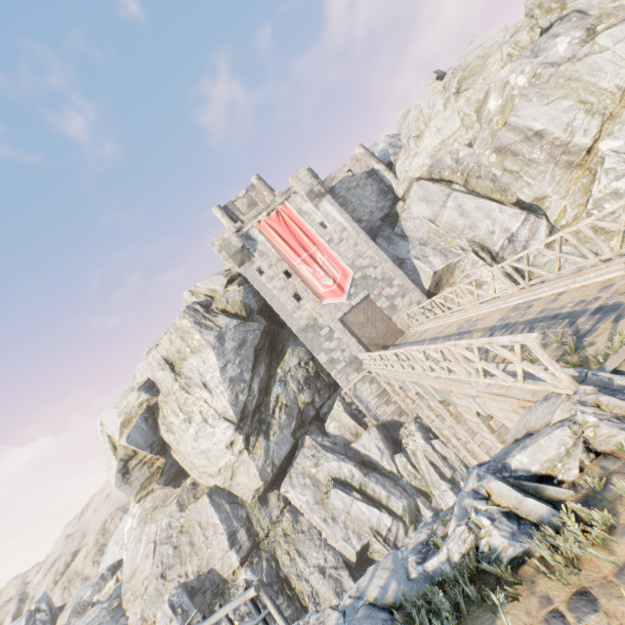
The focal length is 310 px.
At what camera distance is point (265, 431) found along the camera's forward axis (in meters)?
21.7

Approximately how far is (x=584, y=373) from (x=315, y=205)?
2194cm

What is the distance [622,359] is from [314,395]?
65.7ft

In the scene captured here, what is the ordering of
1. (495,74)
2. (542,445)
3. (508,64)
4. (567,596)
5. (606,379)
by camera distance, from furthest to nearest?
1. (495,74)
2. (508,64)
3. (606,379)
4. (542,445)
5. (567,596)

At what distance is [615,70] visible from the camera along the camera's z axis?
15805 mm

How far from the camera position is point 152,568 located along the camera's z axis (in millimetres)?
20531

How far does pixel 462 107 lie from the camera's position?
23.3m

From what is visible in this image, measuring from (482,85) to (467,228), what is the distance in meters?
10.2

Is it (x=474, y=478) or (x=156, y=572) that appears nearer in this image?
(x=474, y=478)

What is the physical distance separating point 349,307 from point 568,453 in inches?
763

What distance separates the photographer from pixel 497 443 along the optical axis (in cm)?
1002

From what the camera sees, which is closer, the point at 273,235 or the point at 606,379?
the point at 606,379

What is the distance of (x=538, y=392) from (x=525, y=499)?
7.17 ft

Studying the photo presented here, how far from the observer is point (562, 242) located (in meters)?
19.4

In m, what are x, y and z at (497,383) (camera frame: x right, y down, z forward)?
(3.62, 1.39, 6.11)

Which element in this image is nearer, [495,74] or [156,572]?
[156,572]

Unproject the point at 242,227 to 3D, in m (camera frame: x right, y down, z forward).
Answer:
(-5.38, -6.59, 24.09)

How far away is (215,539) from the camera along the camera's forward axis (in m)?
19.9

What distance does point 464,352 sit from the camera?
256 inches

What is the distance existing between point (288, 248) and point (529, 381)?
65.3 ft

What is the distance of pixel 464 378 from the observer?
747 centimetres

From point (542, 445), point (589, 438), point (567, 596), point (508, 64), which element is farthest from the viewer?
point (508, 64)

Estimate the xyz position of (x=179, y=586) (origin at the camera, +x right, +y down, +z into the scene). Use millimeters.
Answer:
(-7765, 15956, 18203)
